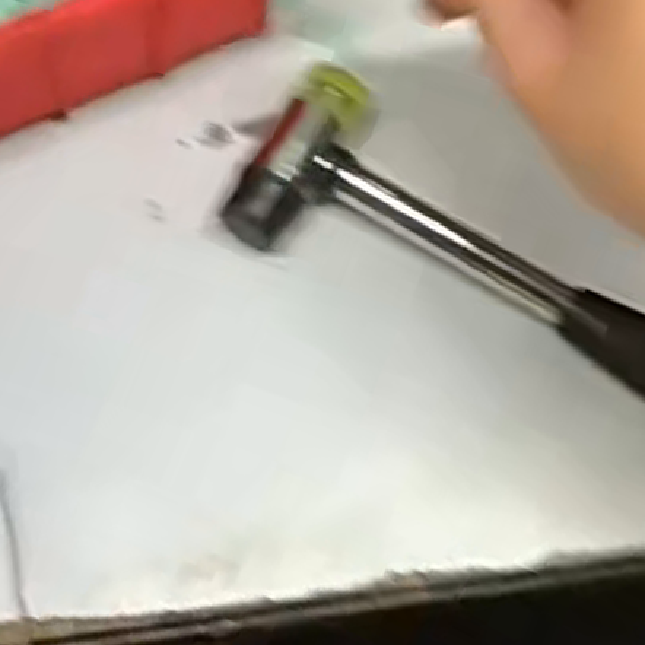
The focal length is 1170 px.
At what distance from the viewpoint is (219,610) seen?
0.340 metres

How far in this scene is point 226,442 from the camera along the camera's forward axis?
38.4 cm

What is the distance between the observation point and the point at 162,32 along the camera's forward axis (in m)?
0.360

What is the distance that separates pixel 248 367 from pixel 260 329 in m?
0.013

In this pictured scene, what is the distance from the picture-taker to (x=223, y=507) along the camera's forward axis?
0.385m

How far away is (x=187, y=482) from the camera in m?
0.389

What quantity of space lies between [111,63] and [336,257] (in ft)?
0.311

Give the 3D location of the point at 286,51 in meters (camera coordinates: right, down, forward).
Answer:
(-0.012, -0.092, 0.393)

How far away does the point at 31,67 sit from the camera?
344 mm

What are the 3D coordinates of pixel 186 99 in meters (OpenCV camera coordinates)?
(-0.045, -0.074, 0.382)

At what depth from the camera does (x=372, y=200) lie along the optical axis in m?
0.363

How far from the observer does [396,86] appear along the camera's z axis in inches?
15.16

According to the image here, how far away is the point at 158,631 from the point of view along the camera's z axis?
0.341 meters

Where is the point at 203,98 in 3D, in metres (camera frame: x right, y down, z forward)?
(-0.040, -0.075, 0.384)

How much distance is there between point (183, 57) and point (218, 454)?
5.19 inches

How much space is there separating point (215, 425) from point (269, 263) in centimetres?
5.7

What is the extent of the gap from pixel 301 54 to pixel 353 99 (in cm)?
3.7
